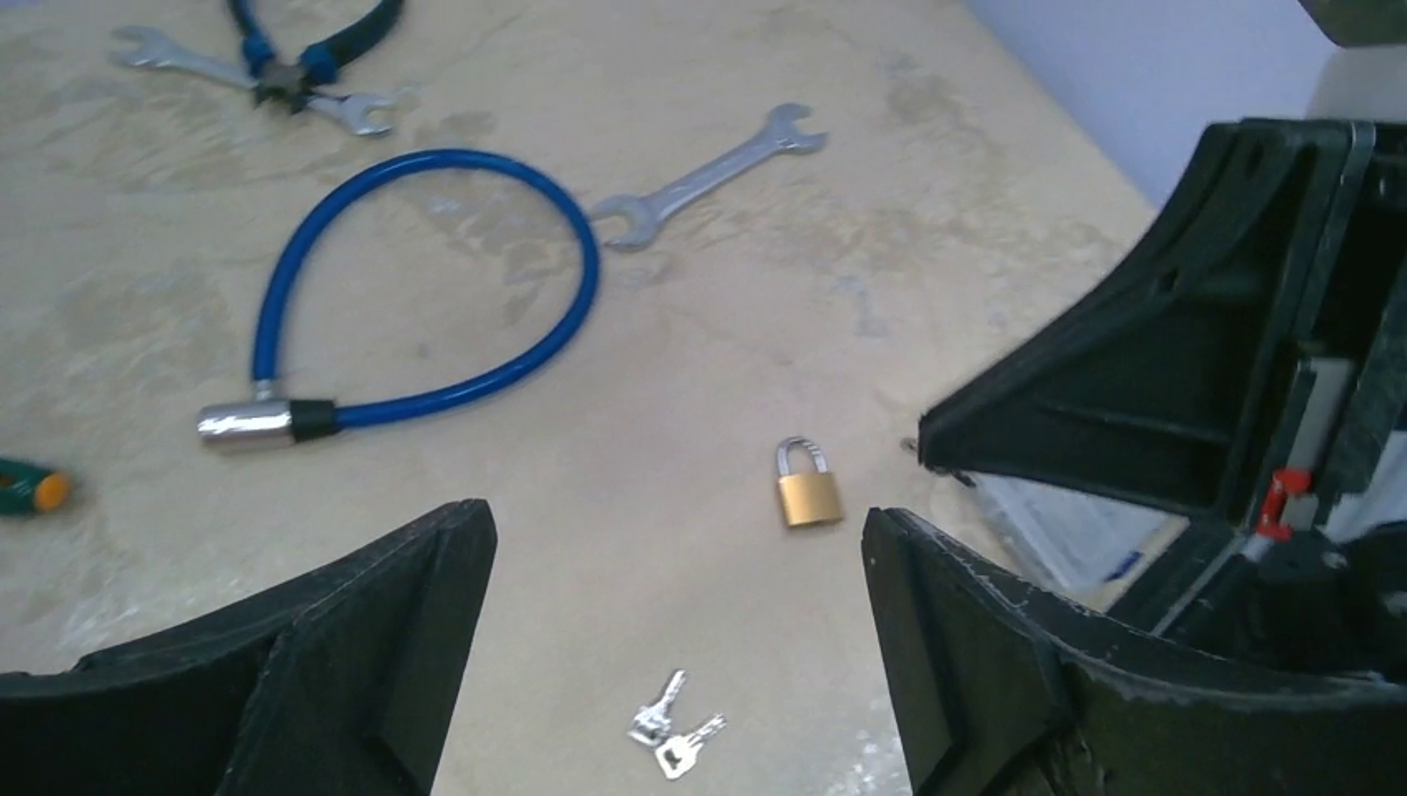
Q: Quick one: is the brass padlock under 1.5 cm wide? Answer in JSON.
A: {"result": false}
Q: If you stretched a string from the key located at (x=652, y=722) straight to the brass padlock located at (x=808, y=490), how long would it be (cm)? Answer in JSON.
A: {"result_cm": 16.0}
Q: Which one is deeper in the image, the brass padlock or the key located at (x=652, y=722)? Answer in JSON.
A: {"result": "brass padlock"}
